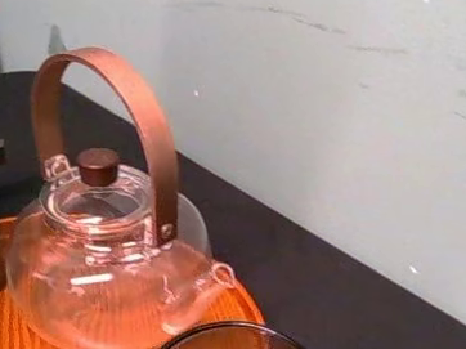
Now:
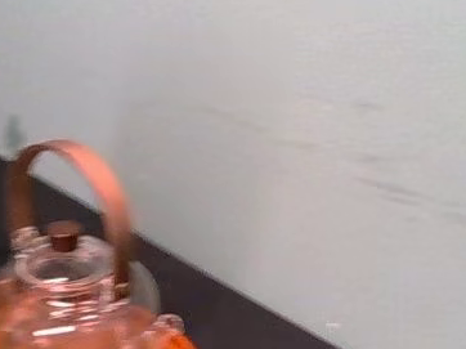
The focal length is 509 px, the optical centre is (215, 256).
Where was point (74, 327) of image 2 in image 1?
[112, 275]
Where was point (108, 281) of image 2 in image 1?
[149, 222]
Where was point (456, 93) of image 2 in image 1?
out of view
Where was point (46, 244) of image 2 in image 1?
[79, 176]
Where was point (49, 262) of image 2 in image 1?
[84, 197]
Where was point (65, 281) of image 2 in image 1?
[101, 221]
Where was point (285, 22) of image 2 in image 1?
out of view
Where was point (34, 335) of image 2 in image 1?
[69, 283]
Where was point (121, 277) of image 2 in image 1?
[164, 218]
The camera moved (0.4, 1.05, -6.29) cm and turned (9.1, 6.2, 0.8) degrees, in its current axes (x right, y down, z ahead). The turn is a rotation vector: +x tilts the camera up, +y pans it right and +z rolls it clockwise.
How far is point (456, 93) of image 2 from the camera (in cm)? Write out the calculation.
Match in image 1: out of view, so can't triangulate
Depth by eye ≈ 34.8 cm
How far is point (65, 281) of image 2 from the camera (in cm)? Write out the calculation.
Match in image 1: (101, 221)
Lens distortion: small
Corrected for the turn = (101, 221) rotated by (-9.1, -6.2, -0.8) degrees = (41, 304)
Disparity in x = 41 − 65 = -24 px
Pixels from centre = 41 − 215 = -174 px
Depth = (focal length × move right − pixels from centre × move ahead) / disparity = (509 × 0.4 − (-174) × (-6.29)) / (-24) = (203.6 − 1094.46) / (-24) = -890.86 / (-24) = 37.1 cm
